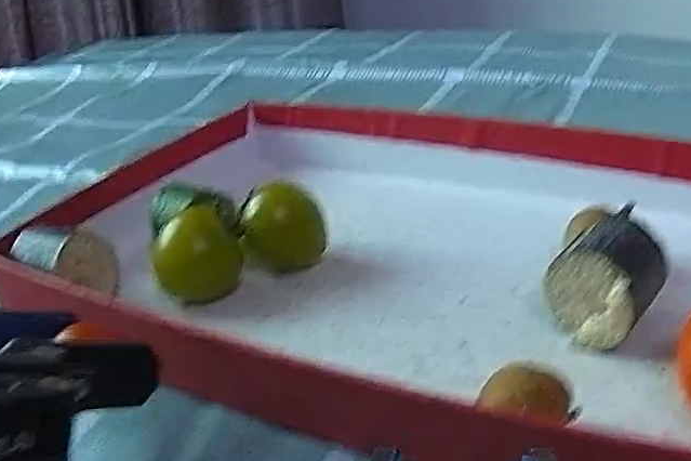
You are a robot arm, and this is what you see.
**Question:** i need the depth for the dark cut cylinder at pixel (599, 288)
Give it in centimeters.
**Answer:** 25.8 centimeters

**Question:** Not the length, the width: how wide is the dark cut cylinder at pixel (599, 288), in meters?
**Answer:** 0.043 meters

